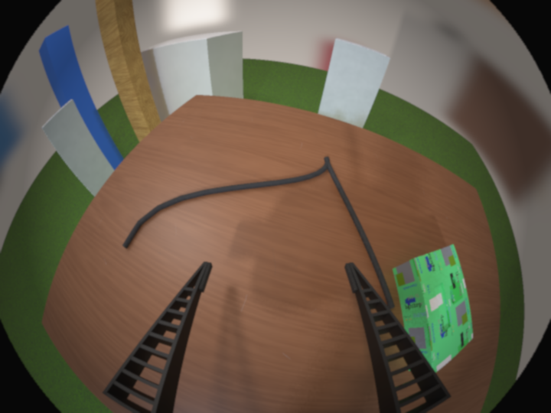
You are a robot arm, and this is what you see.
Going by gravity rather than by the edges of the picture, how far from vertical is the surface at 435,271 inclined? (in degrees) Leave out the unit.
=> 90
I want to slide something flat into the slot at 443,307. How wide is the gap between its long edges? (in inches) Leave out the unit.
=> 0.6
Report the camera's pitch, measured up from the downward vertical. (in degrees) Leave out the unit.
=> 32
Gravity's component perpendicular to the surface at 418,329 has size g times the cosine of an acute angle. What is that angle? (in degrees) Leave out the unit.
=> 90
